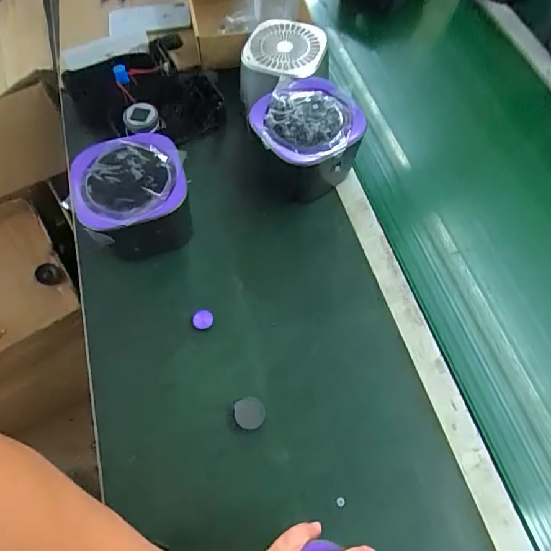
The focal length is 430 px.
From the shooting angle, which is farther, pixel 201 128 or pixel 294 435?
pixel 201 128

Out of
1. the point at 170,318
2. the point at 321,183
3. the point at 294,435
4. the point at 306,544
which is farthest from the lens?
the point at 321,183

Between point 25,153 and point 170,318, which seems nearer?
point 170,318

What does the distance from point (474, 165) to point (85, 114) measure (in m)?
0.792

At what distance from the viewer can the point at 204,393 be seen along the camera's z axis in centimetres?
54.5

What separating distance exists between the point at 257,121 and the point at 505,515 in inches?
22.04

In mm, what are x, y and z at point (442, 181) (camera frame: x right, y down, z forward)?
(380, -214, 977)

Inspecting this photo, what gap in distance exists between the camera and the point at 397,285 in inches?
23.17

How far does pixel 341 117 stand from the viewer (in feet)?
1.923

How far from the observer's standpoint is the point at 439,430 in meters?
0.514

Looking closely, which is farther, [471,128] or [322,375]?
[471,128]

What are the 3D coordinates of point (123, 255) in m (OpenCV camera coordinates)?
(-0.202, -0.026, 0.569)

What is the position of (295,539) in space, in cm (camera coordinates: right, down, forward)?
(1.7, 22.9, 37.2)

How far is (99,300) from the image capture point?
571 millimetres

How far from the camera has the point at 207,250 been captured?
0.617m

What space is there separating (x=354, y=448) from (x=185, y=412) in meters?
0.211

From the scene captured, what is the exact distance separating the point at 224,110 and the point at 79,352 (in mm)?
541

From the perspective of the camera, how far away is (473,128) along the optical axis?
3.142 ft

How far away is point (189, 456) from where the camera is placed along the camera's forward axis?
515 millimetres

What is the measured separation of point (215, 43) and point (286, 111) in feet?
0.725

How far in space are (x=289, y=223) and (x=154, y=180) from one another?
0.664 feet

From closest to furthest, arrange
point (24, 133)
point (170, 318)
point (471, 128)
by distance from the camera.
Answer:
point (170, 318)
point (24, 133)
point (471, 128)

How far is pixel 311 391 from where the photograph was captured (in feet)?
1.764
